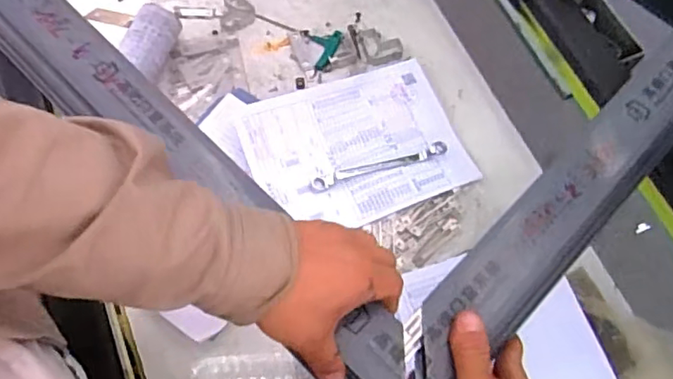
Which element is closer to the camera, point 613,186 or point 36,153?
point 36,153

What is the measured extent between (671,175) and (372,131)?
1.204 ft

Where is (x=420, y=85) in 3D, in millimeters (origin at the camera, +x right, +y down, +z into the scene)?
(124, -153, 832)

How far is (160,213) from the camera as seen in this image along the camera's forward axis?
0.311 m

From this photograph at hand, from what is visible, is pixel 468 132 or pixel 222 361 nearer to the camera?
pixel 222 361

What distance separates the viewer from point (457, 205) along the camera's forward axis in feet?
2.532

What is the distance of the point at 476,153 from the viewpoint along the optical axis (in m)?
0.805

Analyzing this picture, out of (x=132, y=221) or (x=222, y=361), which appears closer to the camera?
(x=132, y=221)

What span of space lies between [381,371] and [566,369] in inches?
12.04

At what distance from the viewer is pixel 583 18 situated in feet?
2.268

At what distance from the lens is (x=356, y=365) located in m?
0.419

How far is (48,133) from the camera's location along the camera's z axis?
11.49 inches

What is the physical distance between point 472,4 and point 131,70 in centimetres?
145.6

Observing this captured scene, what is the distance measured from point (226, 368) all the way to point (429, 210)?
1.077 feet

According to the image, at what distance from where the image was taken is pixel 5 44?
0.544 meters

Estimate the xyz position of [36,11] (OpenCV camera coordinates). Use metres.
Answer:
(-0.283, -0.168, 0.534)

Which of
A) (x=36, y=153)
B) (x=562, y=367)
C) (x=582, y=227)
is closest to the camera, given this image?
(x=36, y=153)

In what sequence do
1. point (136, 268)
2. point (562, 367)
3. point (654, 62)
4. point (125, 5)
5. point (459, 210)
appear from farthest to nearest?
point (125, 5) → point (459, 210) → point (562, 367) → point (654, 62) → point (136, 268)

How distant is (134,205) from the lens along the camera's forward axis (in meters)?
0.301

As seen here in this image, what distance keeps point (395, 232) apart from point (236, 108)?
275 millimetres

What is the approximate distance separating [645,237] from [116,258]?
4.497ft

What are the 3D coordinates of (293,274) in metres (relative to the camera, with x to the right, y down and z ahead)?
(-0.027, 0.053, 0.355)

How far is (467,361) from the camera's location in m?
0.398
